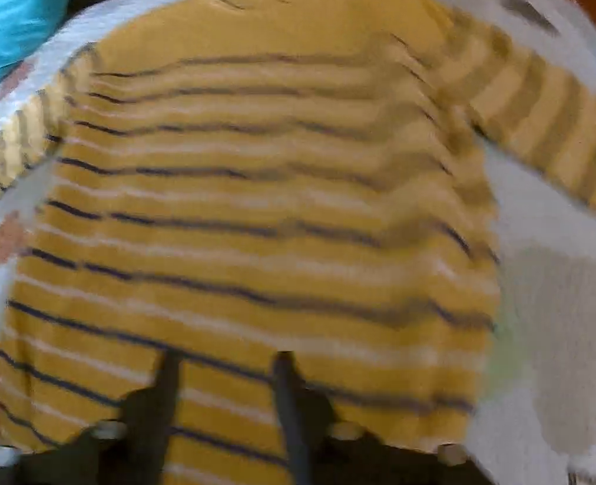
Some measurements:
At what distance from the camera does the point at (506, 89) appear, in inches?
8.6 in
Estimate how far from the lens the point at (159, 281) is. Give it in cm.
20.0 cm
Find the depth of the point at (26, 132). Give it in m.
0.326 m
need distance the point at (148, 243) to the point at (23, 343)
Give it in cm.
11.3 cm
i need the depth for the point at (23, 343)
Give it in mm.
182 mm
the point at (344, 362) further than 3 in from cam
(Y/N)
Y
